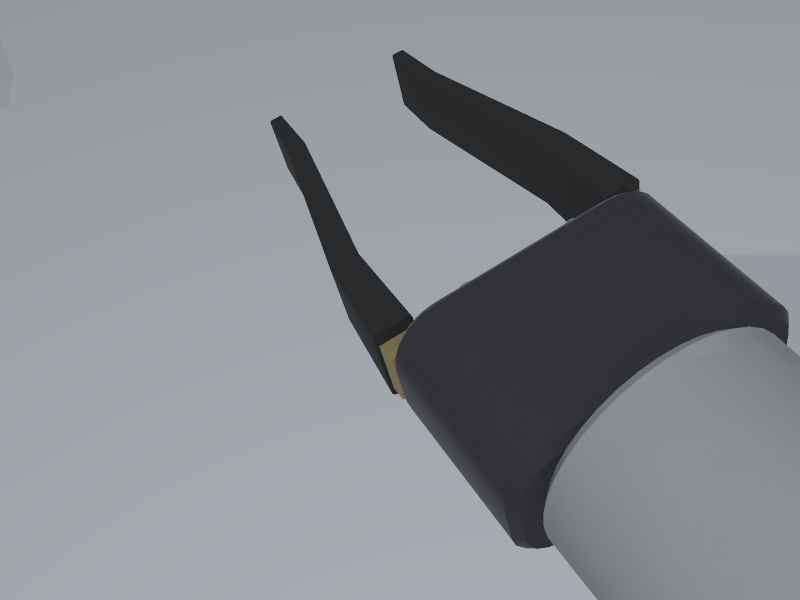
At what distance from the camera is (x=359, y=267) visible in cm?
29.0

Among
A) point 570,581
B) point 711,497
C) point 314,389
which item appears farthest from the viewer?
point 314,389

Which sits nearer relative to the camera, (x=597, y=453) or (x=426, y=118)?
(x=597, y=453)

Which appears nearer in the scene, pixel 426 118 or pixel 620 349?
pixel 620 349

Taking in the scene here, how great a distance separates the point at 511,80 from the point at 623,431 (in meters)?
0.49

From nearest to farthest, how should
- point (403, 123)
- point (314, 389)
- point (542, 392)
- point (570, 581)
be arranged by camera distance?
point (542, 392) < point (570, 581) < point (314, 389) < point (403, 123)

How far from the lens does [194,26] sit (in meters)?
0.70

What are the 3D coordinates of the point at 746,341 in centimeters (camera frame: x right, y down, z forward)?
(7.7, 0.9, 22.9)

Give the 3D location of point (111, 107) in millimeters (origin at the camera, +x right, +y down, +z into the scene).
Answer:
(-184, -123, 661)

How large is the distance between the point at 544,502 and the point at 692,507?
0.04 metres

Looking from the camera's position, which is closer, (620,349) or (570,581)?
(620,349)

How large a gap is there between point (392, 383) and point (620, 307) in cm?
7.1

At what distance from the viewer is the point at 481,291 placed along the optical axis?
0.863 feet

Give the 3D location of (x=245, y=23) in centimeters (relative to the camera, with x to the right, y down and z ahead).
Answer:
(-10.6, -18.9, 70.6)

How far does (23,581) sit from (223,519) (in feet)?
0.32

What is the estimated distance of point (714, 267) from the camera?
255 mm

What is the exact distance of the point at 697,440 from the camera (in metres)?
0.21

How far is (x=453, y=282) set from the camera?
58.7 cm

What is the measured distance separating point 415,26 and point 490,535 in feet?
1.20

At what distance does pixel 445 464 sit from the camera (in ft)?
1.72

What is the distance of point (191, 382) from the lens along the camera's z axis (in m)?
0.55

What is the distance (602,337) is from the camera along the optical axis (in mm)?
247

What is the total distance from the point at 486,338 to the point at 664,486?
61mm
